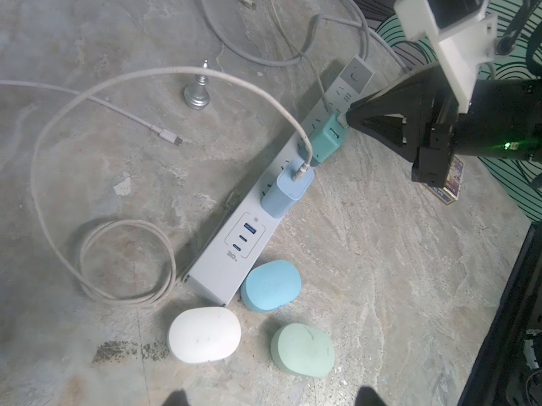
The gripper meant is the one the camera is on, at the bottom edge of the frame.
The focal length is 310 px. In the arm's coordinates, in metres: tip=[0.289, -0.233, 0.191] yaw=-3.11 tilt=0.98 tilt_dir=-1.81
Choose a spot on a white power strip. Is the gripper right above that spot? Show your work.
White power strip: at (221, 268)
Going straight down, the gripper lands at: (189, 391)
Offset right in the image ≈ 0.012 m
Offset up in the image ≈ 0.089 m
Image right, in the arm's axes = (cos(yaw), sin(yaw)) = (cos(-3.11), sin(-3.11)) = (-1.000, -0.032)
Image up, in the arm's axes = (-sin(yaw), cos(yaw)) = (0.032, -1.000)
Move = offset right × image right + offset up × image up = 0.012 × (-1.000, -0.032) + 0.089 × (0.032, -1.000) = (-0.009, -0.089) m
New position = tip + move = (0.289, -0.233) + (-0.009, -0.089) = (0.280, -0.322) m
Distance to move = √((-0.009)² + (-0.089)²) = 0.089 m
Lined up (within 0.02 m)? 0.089 ≥ 0.02, so no
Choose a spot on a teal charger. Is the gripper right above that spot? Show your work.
Teal charger: at (272, 283)
Going straight down, the gripper lands at: (189, 391)
Offset right in the image ≈ 0.064 m
Offset up in the image ≈ 0.083 m
Image right, in the arm's axes = (cos(yaw), sin(yaw)) = (cos(-3.11), sin(-3.11)) = (-1.000, -0.032)
Image up, in the arm's axes = (-sin(yaw), cos(yaw)) = (0.032, -1.000)
Move = offset right × image right + offset up × image up = 0.064 × (-1.000, -0.032) + 0.083 × (0.032, -1.000) = (-0.061, -0.085) m
New position = tip + move = (0.289, -0.233) + (-0.061, -0.085) = (0.228, -0.318) m
Distance to move = √((-0.061)² + (-0.085)²) = 0.105 m
Lined up (within 0.02 m)? 0.105 ≥ 0.02, so no
